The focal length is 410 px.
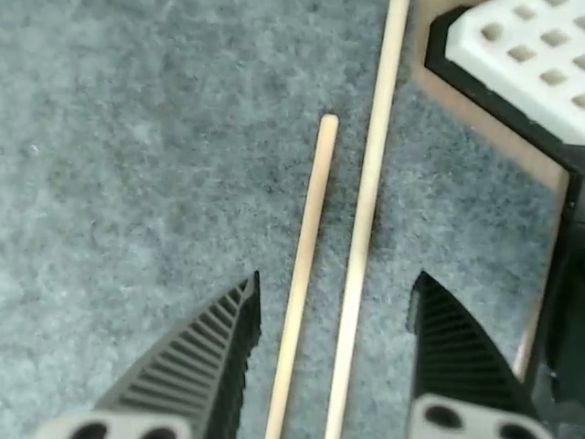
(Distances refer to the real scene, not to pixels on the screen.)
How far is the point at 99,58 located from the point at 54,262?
0.076m

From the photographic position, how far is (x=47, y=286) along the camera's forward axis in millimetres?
157

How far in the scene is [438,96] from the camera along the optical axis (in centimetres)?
13.2

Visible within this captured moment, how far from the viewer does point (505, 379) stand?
0.270 feet

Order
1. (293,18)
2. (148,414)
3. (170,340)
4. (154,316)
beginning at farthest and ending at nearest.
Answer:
(154,316) > (293,18) > (170,340) > (148,414)

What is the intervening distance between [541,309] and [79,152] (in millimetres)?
169

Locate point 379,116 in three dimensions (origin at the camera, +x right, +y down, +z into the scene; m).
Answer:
(0.029, -0.034, 0.133)

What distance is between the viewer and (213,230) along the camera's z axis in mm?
147

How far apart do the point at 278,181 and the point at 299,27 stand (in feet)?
0.162

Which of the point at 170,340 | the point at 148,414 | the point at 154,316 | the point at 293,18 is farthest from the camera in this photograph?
the point at 154,316

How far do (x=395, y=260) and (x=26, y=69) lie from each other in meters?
0.143

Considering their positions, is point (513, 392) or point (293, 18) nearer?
point (513, 392)

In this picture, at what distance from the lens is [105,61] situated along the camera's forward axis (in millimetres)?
140

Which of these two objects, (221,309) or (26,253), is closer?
(221,309)

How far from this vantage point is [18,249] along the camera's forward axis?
0.155 meters

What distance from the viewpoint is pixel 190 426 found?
0.072 m

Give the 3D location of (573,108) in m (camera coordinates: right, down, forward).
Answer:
(0.082, -0.033, 0.120)

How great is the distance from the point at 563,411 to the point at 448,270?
0.218ft

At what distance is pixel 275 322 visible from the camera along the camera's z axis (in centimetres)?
15.1

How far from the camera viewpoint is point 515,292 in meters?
0.141

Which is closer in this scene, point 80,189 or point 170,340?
point 170,340

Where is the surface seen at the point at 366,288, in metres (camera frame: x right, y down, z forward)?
(0.027, 0.024, 0.146)

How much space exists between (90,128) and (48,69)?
0.024 meters
